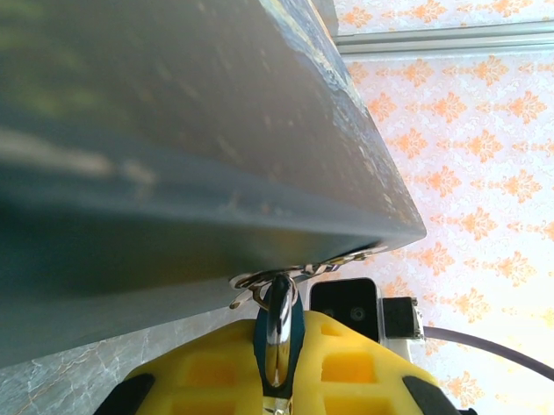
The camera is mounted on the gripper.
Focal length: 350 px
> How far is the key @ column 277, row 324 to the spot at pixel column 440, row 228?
62.9 centimeters
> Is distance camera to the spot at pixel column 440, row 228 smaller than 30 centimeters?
no
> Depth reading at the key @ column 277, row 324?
7.2 centimeters
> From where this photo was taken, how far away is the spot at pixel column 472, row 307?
59.3 centimeters
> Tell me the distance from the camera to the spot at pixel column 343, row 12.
64.0 centimeters
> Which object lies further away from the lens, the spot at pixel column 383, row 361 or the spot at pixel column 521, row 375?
the spot at pixel column 521, row 375
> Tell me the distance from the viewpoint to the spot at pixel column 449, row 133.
64.4 centimeters
